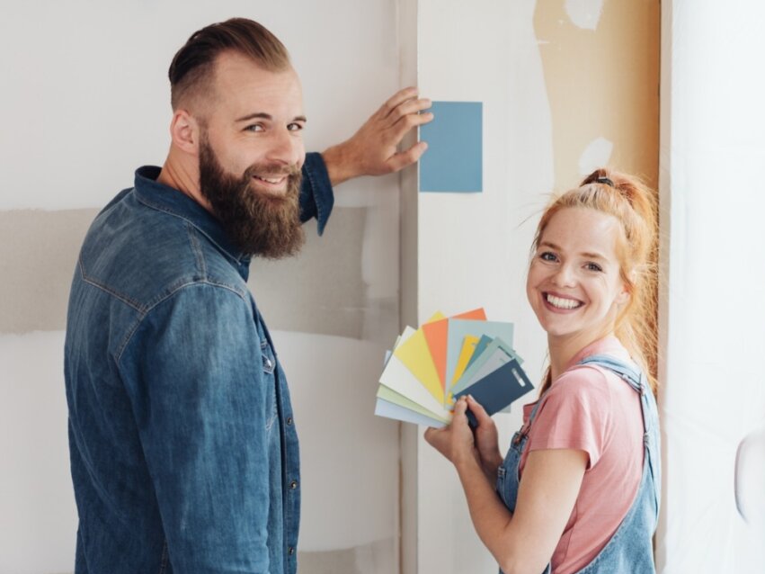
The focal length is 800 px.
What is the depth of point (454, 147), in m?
1.832
